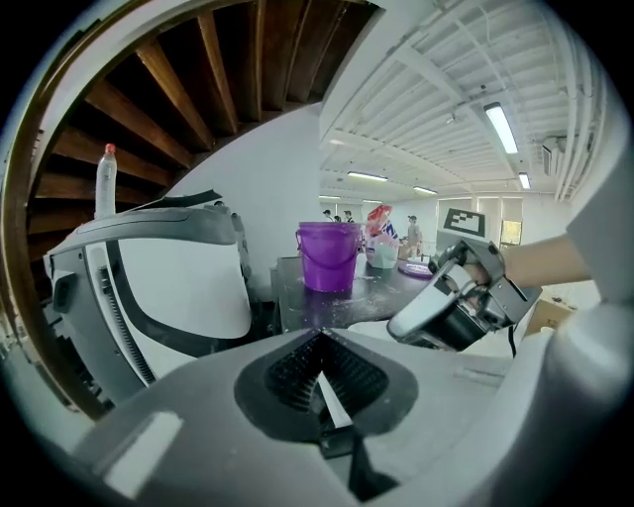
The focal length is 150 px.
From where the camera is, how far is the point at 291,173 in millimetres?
1474

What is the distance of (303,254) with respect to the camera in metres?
0.364

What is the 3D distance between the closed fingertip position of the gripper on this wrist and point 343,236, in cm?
23.2

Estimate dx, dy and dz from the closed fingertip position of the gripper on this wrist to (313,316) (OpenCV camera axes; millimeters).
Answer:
(-16, 55, 142)

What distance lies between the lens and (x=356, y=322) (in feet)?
0.764

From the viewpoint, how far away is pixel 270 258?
1.623m

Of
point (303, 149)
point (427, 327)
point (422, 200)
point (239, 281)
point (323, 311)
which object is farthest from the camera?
point (422, 200)

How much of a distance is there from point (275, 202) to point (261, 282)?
0.916 m

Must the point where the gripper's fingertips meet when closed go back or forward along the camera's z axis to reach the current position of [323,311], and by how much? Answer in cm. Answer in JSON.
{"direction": "forward", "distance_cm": 15.8}

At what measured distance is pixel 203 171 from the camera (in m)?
1.129

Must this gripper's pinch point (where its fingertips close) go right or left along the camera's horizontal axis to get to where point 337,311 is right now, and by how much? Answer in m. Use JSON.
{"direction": "right", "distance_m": 0.028}

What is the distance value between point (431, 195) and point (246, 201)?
566.4 cm

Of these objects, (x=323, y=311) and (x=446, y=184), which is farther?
(x=446, y=184)

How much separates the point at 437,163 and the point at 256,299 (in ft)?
14.449

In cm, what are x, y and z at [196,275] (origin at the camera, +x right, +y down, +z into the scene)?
(-28.2, 4.9, 29.0)

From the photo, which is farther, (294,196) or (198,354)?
(294,196)

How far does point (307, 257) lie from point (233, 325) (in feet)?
0.945

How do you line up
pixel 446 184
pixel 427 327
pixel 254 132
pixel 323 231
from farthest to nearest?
pixel 446 184
pixel 254 132
pixel 323 231
pixel 427 327

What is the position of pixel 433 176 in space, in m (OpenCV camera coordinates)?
(3.077, -2.089, 3.145)

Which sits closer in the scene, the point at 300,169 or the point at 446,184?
the point at 300,169

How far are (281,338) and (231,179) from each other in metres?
1.639

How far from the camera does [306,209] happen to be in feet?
5.392

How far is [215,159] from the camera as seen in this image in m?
1.139

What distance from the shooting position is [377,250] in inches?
21.69

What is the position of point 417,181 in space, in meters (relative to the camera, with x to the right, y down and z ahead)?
(2.969, -2.188, 3.730)

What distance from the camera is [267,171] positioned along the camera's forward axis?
1375 mm

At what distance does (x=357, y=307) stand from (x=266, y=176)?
1.549 meters
